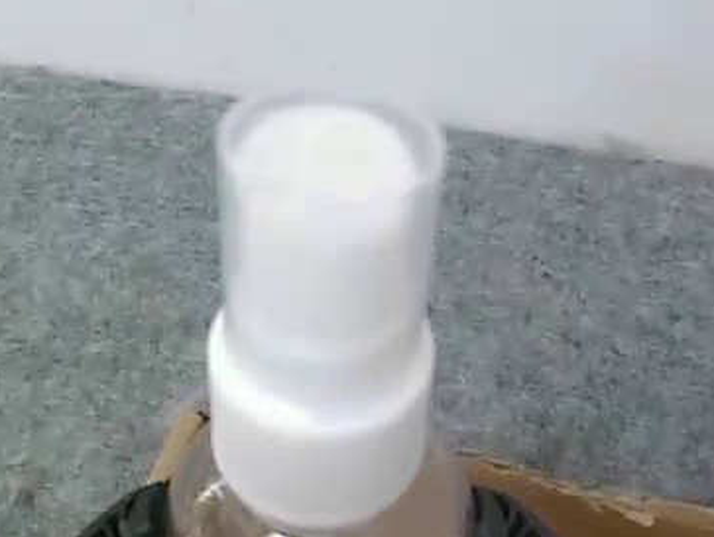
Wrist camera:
the surface at (x=34, y=282) depth from viewpoint ... 33.5 cm
nearest pick (the surface at (x=103, y=134), the surface at (x=44, y=358)) ... the surface at (x=44, y=358)
measured distance the surface at (x=612, y=148) to the surface at (x=34, y=282) ... 25.1 cm
distance between the surface at (x=655, y=24) and the surface at (x=44, y=358) ... 25.9 cm
depth to the surface at (x=655, y=24) ... 34.9 cm
more distant: the surface at (x=612, y=148) or the surface at (x=14, y=268) ... the surface at (x=612, y=148)
the surface at (x=543, y=93) distance from viewpoint ... 38.1 cm
d(the surface at (x=103, y=134), the surface at (x=14, y=268)) ... 7.8 cm
